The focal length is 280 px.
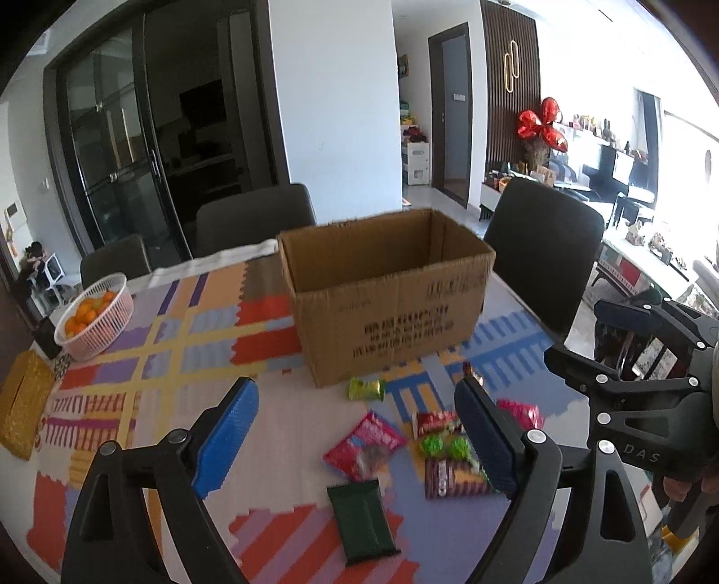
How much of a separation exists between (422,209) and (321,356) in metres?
0.25

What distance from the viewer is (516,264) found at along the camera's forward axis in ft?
2.45

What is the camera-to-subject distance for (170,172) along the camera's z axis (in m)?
2.61

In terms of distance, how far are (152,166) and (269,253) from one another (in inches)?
48.10

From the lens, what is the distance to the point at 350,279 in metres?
0.42

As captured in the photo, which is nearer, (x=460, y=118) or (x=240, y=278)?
(x=240, y=278)

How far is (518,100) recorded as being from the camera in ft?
5.50

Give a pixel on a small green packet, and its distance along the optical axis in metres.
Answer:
[368, 388], 0.321 metres

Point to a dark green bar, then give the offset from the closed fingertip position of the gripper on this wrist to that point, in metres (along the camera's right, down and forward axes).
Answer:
[361,515], offset (0.005, 0.166, 0.077)

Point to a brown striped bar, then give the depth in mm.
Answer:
[450, 483], 225 mm

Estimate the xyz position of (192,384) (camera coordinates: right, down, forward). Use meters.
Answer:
(-0.246, 0.119, 0.350)

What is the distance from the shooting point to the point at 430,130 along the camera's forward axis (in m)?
2.92

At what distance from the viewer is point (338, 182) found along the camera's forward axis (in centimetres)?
134.1

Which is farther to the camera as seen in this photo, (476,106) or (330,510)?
(476,106)

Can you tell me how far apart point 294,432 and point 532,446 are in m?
0.28

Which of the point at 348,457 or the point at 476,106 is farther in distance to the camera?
the point at 476,106

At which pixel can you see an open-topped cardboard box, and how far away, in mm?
(387,287), 262 mm

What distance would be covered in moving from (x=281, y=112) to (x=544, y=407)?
4.700 feet

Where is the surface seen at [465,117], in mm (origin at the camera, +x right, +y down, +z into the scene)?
(1293, -2226, 2518)

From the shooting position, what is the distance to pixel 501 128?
6.180 ft

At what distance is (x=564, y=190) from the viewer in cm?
219.7

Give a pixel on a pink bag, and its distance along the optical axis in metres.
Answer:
[363, 444], 0.263 metres

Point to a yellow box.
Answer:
(22, 404)
